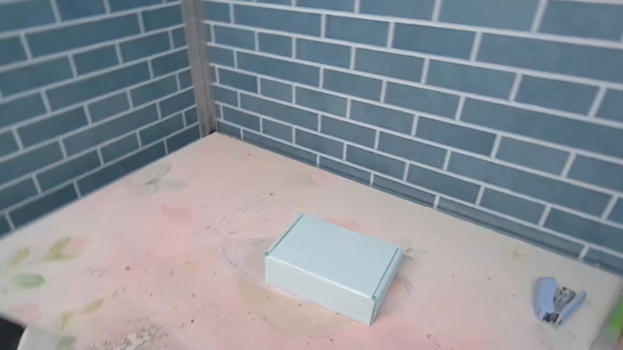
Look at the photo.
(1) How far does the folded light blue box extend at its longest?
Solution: 0.151 m
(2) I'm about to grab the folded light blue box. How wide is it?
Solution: 0.104 m
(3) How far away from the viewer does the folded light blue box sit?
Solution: 0.462 m
